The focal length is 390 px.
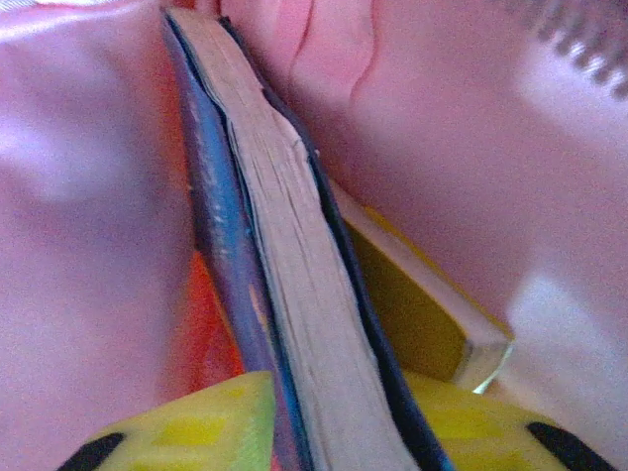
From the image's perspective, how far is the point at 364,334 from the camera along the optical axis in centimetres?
7.5

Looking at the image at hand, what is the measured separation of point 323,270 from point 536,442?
47 mm

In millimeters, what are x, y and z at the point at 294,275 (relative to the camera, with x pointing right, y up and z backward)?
(-4, -8, -80)

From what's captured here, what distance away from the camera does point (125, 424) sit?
0.067m

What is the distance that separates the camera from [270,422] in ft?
0.266

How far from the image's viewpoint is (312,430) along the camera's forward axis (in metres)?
0.065

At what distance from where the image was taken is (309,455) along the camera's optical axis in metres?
0.065

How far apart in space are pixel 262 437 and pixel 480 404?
0.141 ft

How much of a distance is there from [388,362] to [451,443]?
0.017 m

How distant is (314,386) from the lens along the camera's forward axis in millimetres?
69

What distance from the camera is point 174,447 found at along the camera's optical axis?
0.201 ft

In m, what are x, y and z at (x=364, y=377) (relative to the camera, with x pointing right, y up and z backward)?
(0.009, -0.026, -0.070)

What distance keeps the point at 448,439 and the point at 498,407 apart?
0.015m

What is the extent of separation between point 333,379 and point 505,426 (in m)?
0.029

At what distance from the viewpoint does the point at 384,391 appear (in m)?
0.070

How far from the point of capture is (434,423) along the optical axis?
6.7 cm

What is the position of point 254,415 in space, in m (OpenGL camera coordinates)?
(-0.011, -0.033, -0.070)
